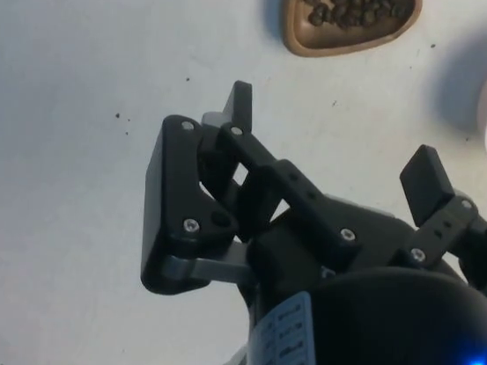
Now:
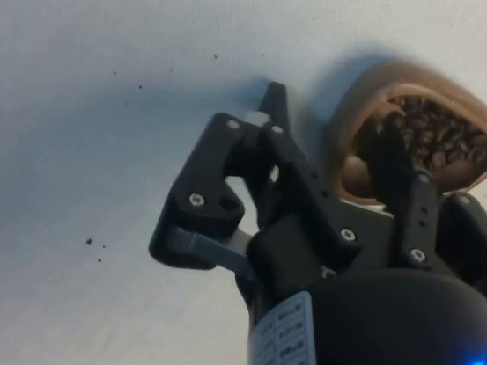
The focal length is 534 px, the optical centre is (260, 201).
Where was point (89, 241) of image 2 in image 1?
[117, 117]
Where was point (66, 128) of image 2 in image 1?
[93, 17]
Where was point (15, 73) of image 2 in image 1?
out of view
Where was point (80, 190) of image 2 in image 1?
[107, 71]
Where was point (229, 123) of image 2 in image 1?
moved
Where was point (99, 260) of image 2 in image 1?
[127, 135]
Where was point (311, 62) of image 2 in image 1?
out of view
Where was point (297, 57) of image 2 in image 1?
out of view
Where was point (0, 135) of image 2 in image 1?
[47, 27]
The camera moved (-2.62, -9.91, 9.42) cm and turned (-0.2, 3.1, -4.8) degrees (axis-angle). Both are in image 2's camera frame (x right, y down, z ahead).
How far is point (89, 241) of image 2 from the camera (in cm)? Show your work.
Match in image 1: (117, 117)
Lens distortion: small
Corrected for the turn = (117, 117) rotated by (0.2, -3.1, 4.8) degrees = (93, 101)
Shift in y = 101 - 241 = -140 px
Pixels from centre = 101 - 201 = -100 px
Depth = (focal length · move down - pixels from centre · move ahead) / shift = (534 · (-9.91) - (-100) · 9.42) / (-140) = (-5291.94 - (-942)) / (-140) = -4349.94 / (-140) = 31.1 cm
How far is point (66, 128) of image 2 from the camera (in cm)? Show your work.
Match in image 1: (93, 17)
Lens distortion: small
Corrected for the turn = (93, 17) rotated by (0.2, -3.1, 4.8) degrees = (77, -3)
Shift in y = -3 - 128 = -131 px
Pixels from centre = -3 - 201 = -204 px
Depth = (focal length · move down - pixels from centre · move ahead) / shift = (534 · (-9.91) - (-204) · 9.42) / (-131) = (-5291.94 - (-1921.68)) / (-131) = -3370.26 / (-131) = 25.7 cm
